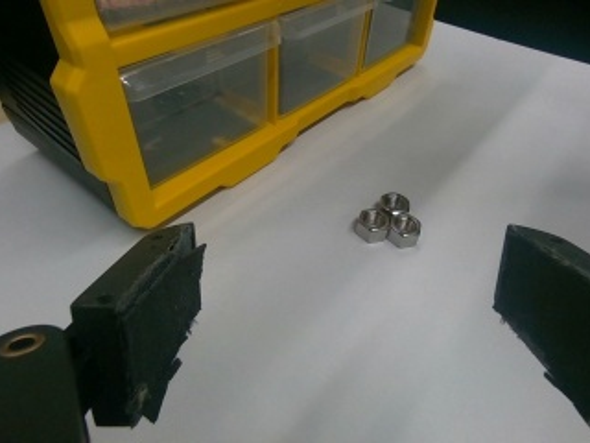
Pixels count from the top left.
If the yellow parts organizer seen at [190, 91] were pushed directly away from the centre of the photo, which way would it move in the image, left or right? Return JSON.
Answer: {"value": "left"}
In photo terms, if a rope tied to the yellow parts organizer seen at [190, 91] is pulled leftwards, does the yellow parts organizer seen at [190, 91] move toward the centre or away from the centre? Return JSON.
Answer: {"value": "away from the centre"}
